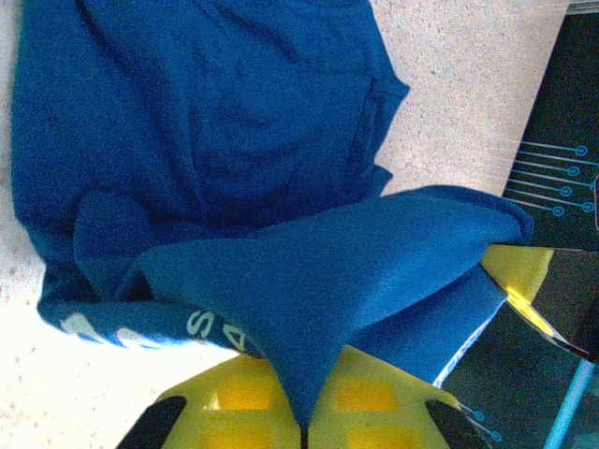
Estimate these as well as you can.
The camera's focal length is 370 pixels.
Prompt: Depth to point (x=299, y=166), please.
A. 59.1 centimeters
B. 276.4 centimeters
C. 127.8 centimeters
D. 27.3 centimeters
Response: D

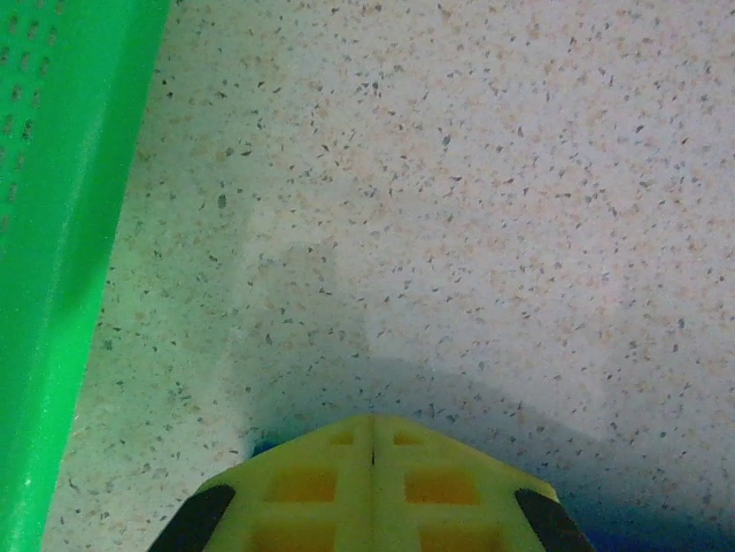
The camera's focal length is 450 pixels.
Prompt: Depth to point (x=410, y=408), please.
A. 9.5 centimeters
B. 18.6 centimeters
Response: B

